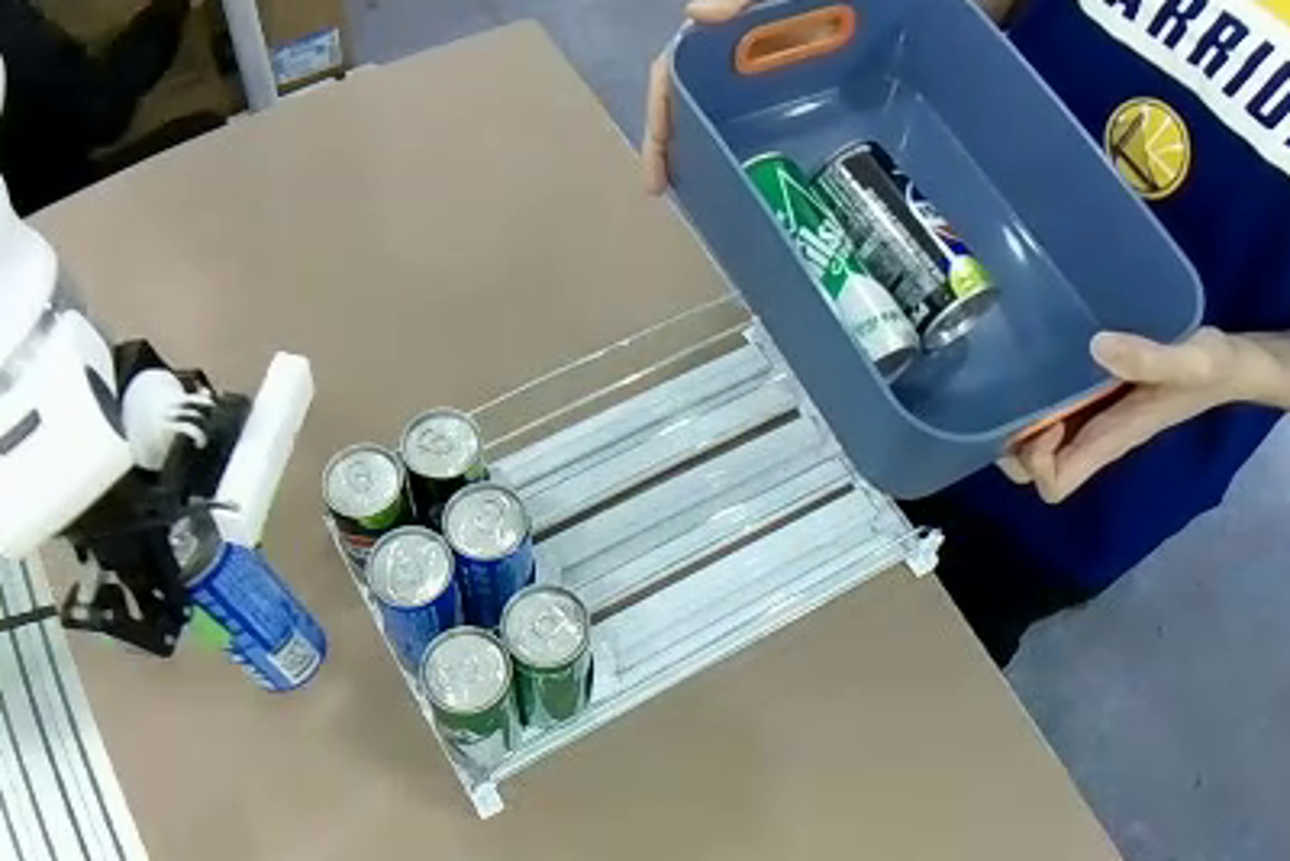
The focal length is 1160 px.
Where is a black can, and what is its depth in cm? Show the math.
Location: (920, 256)
Endpoints: (842, 154), (969, 328)
Size in the image = √((969 - 842)² + (328 - 154)²) = 215 px
True size ≈ 11.8 cm
Distance = focal length × true size / size in the image = 1160 × 11.8 / 215 = 63.7 cm
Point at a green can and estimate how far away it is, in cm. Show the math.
Location: (546, 627)
Endpoints: (514, 663), (592, 645)
Size in the image = √((592 - 514)² + (663 - 645)²) = 80 px
True size ≈ 4.6 cm
Distance = focal length × true size / size in the image = 1160 × 4.6 / 80 = 66.7 cm
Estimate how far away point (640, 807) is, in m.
0.764
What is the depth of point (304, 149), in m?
0.948
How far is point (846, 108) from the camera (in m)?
0.671
